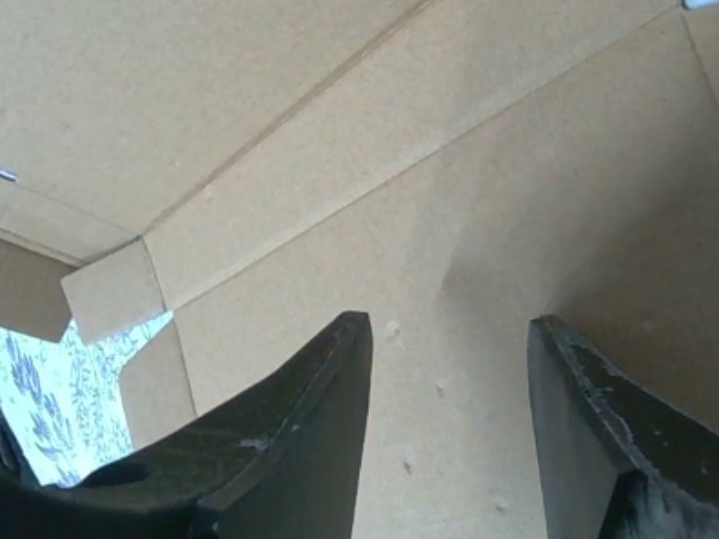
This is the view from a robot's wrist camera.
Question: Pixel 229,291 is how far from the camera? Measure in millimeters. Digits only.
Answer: 220

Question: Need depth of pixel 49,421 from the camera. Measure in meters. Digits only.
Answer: 0.364

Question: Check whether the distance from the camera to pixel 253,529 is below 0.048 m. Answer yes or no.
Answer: No

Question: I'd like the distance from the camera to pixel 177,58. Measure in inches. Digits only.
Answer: 7.0

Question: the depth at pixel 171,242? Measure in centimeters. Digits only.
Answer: 24.1

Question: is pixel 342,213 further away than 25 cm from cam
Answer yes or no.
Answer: No

